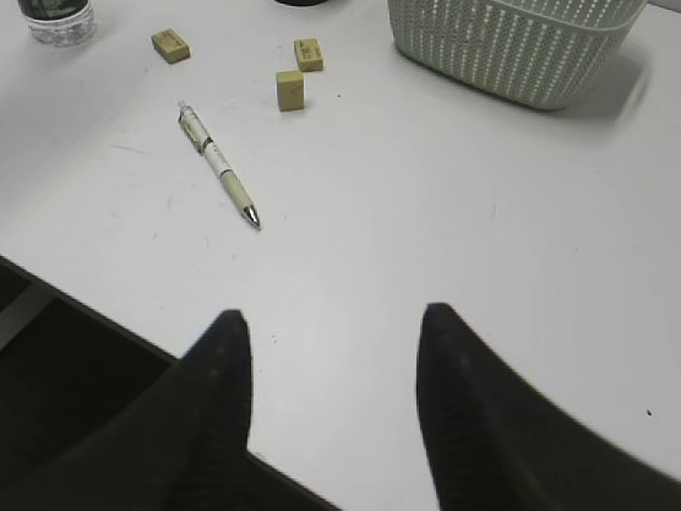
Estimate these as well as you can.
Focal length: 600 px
- Are the camera and the spot at pixel (366,251) separated by more than 90 centimeters?
- No.
- The spot at pixel (361,201): more than 20 centimeters from the lens or not?
- Yes.
- From the camera, how far is the spot at pixel (305,105)? (in centimetres) A rough figure will do.
- 51 centimeters.
- Between the spot at pixel (129,326) and the spot at pixel (403,199), what's closest to the camera?
- The spot at pixel (129,326).
- closer to camera: the spot at pixel (206,505) or the spot at pixel (469,79)?
- The spot at pixel (206,505).
- Distance from the spot at pixel (469,79) to the spot at pixel (366,251)? (in centimetres) A rough figure will do.
- 20 centimeters.
